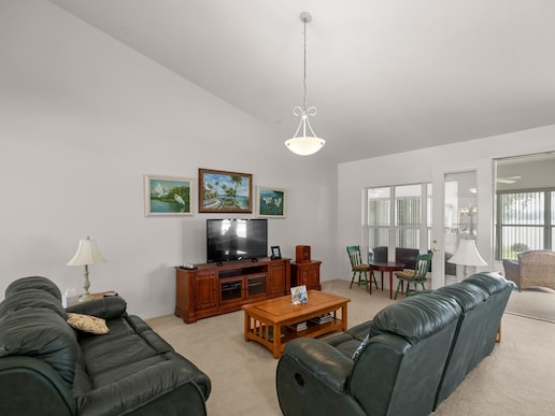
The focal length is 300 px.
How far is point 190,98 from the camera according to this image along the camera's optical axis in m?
4.83

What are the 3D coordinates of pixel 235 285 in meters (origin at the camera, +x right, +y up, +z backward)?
(-0.65, -1.20, -4.67)

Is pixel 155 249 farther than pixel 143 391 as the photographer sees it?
Yes

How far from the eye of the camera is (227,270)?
4.60 m

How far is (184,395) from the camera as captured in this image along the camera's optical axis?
5.38ft

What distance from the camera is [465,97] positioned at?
148 inches

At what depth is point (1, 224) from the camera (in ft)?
11.5

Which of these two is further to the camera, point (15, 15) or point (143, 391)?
point (15, 15)

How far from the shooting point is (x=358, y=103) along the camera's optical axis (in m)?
4.44

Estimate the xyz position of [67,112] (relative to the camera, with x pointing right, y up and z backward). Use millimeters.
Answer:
(-2602, 1183, -3886)

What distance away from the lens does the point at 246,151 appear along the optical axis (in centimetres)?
543

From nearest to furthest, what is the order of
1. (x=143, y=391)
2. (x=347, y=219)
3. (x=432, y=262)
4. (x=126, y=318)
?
(x=143, y=391)
(x=126, y=318)
(x=432, y=262)
(x=347, y=219)

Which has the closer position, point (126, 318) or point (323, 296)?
point (126, 318)

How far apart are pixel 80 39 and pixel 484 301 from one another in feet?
17.2

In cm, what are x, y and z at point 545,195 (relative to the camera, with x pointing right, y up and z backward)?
(504, 24, -543)

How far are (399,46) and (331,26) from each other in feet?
2.50

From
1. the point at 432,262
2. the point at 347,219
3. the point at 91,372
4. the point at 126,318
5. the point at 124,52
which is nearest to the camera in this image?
the point at 91,372

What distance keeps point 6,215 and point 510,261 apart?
7.48m

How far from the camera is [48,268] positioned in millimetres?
3727

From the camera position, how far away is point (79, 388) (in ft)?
5.44

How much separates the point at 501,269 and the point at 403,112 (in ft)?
10.7

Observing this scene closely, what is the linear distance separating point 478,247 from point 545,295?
1.90m

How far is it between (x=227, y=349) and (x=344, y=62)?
3602 mm
